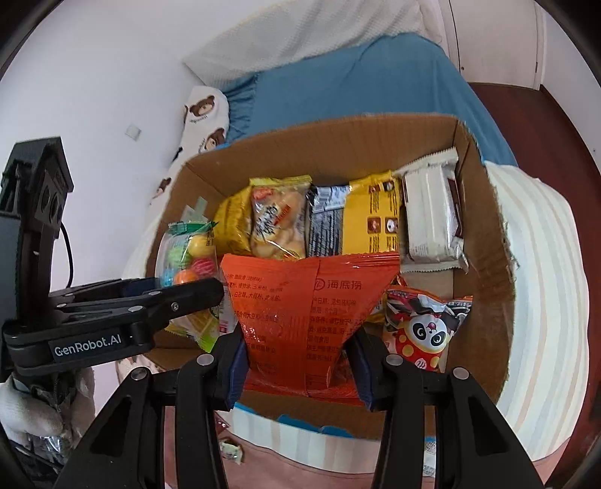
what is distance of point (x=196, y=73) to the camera 44.1 inches
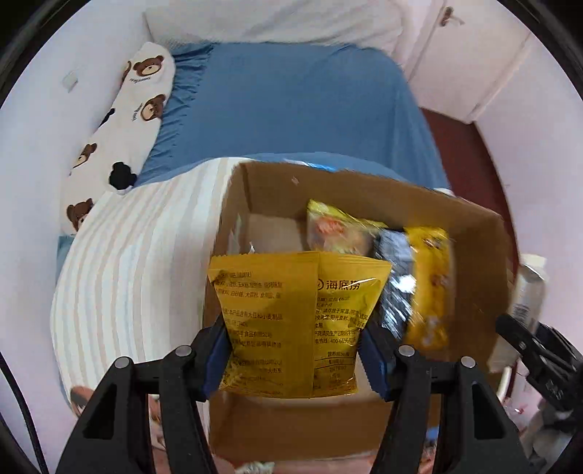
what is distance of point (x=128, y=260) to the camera 9.3 inches
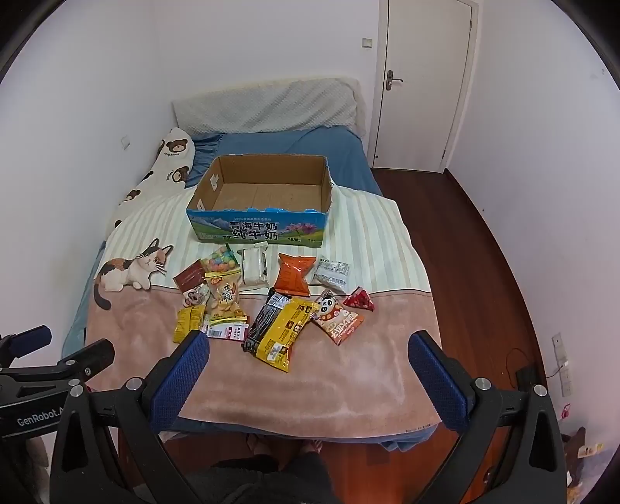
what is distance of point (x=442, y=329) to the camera 50.1 inches
